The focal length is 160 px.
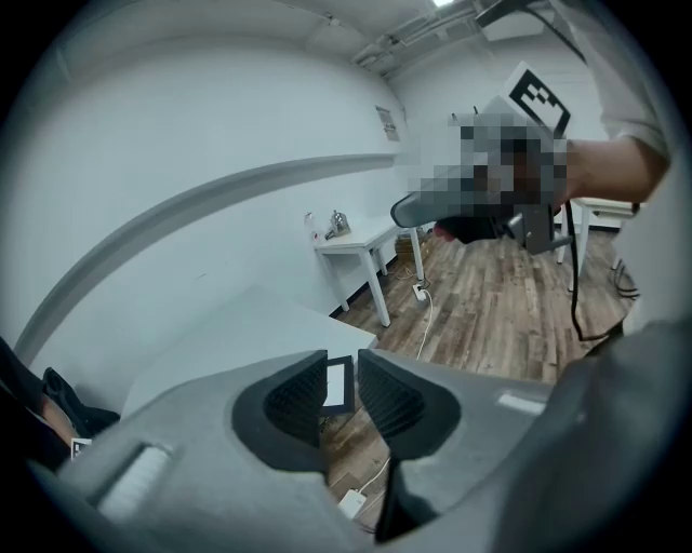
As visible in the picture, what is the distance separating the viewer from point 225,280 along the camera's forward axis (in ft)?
3.08

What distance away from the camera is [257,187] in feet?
3.34

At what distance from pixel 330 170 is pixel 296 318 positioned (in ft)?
4.81

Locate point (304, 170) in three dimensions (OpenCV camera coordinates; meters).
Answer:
(-0.371, -0.900, 1.243)

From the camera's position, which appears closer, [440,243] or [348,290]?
[348,290]

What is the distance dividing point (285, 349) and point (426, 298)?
1.38m

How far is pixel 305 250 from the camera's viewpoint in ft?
4.39

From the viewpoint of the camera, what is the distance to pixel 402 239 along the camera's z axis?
2.15m

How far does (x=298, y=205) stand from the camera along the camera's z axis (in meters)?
1.25

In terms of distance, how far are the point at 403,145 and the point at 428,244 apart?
1.65 m

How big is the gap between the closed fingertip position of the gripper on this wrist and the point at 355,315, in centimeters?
148.7

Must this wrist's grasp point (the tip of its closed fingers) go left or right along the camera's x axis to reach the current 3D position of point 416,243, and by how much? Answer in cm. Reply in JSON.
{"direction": "right", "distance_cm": 68.2}

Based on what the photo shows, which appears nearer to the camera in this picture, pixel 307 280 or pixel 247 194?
pixel 247 194

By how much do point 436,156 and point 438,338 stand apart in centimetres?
289.4

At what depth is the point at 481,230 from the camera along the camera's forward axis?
0.15 meters

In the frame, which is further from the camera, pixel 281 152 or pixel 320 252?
pixel 320 252

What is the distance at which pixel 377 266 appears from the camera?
6.705 feet

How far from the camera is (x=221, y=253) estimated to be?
0.91m

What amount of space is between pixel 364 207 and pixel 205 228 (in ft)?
5.01

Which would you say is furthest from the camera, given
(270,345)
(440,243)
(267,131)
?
(440,243)

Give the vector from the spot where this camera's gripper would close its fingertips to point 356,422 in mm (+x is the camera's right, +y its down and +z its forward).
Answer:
(41, 766, 597)

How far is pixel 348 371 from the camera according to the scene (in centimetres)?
27.7

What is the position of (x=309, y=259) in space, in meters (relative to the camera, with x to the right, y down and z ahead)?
(-0.322, -0.123, 1.371)

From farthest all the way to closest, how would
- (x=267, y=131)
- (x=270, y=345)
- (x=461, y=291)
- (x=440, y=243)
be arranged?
1. (x=440, y=243)
2. (x=461, y=291)
3. (x=267, y=131)
4. (x=270, y=345)

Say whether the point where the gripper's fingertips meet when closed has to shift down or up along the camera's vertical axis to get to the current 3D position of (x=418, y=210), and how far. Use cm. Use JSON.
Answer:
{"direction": "up", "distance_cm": 10.7}

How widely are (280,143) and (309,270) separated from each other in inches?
40.82

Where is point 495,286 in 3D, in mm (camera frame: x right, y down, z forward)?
(1384, 120, 1207)
